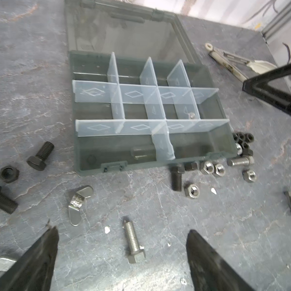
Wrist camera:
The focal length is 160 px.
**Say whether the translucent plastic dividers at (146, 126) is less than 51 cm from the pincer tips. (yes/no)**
yes

